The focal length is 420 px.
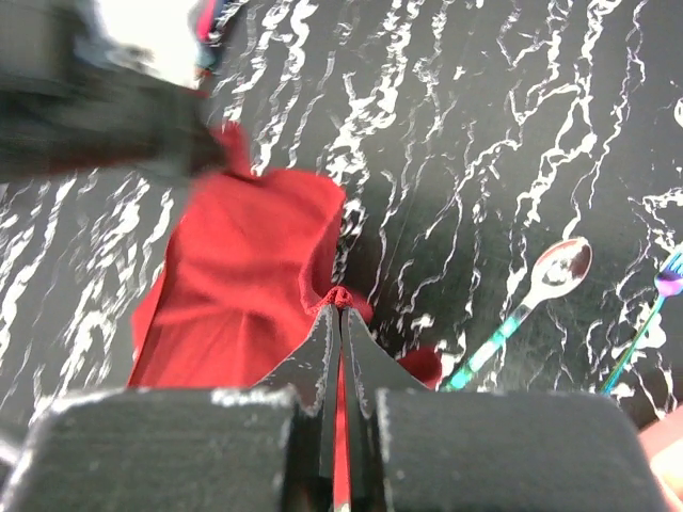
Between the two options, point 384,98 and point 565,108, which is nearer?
point 565,108

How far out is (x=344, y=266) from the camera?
18.40 inches

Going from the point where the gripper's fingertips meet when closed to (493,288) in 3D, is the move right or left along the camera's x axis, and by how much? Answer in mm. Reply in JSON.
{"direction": "right", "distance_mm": 152}

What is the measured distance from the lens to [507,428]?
3.2cm

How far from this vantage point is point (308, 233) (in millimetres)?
465

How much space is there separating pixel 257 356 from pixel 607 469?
45.4cm

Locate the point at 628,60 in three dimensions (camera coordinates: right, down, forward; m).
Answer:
(0.296, -0.210, 0.433)

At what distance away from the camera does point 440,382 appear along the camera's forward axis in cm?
42.1

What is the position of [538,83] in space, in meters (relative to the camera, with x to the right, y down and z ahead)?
(0.210, -0.193, 0.451)

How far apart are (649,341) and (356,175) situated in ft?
1.099

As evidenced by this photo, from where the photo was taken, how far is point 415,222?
457 mm

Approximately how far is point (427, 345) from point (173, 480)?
41.9 centimetres

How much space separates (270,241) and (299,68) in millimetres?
230

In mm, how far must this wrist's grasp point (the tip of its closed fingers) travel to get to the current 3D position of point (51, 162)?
198

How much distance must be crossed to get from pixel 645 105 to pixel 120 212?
62.9cm

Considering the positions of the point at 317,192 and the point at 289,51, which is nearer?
the point at 317,192

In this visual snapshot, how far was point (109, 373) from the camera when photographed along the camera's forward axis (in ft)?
1.695

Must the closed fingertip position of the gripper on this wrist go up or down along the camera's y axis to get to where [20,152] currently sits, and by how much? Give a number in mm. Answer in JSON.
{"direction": "up", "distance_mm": 76}

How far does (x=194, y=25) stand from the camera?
0.545 meters

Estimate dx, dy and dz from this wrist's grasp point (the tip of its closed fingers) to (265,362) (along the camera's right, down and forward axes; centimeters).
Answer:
(-8.7, 9.2, 30.9)

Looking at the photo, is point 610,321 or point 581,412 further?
point 610,321

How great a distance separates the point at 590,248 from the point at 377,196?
0.220m

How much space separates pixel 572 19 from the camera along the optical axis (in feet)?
1.492

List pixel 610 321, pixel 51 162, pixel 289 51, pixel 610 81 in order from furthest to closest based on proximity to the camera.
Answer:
pixel 289 51 → pixel 610 81 → pixel 610 321 → pixel 51 162

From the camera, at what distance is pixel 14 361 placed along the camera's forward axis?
0.555 metres

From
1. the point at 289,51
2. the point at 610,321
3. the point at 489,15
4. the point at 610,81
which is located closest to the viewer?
the point at 610,321

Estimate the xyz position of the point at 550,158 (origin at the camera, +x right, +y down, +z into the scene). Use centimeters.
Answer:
(21.4, -10.7, 43.4)
